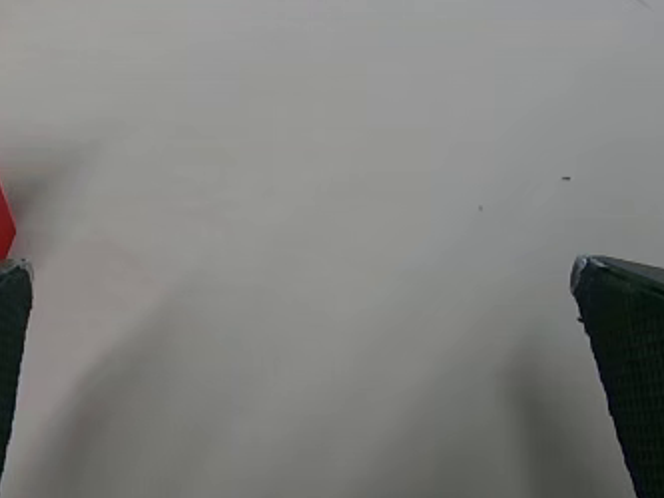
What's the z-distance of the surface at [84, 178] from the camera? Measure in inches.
6.3 inches
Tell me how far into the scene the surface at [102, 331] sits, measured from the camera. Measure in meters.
0.137 meters
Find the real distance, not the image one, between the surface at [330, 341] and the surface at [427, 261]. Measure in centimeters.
2.5 centimeters
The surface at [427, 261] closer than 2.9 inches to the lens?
no
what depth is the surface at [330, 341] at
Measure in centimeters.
13.9 centimeters
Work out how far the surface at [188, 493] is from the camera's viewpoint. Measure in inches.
4.7 inches
